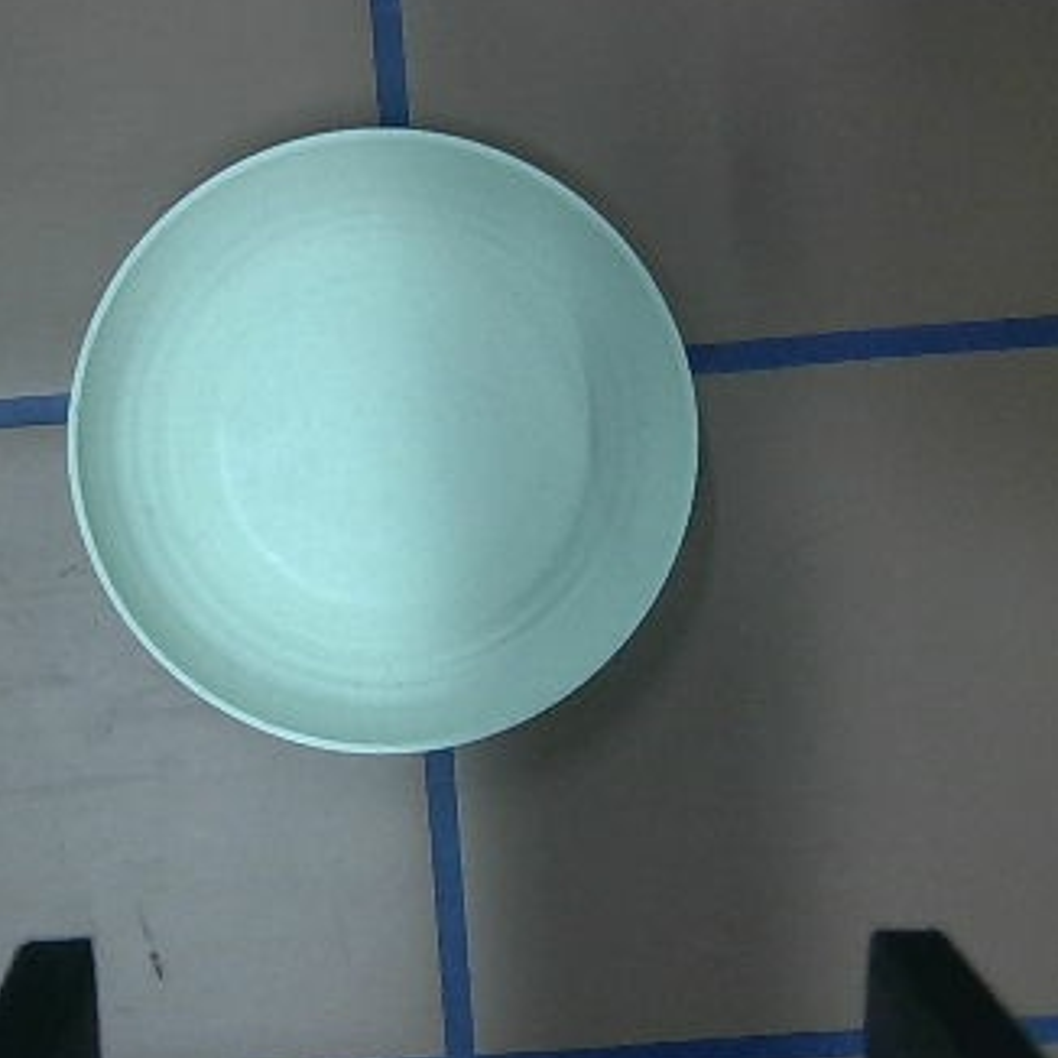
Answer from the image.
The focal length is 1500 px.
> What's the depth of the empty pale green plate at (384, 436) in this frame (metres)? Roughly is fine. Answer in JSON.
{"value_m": 0.50}
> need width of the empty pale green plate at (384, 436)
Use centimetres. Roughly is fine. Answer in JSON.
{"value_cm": 20}
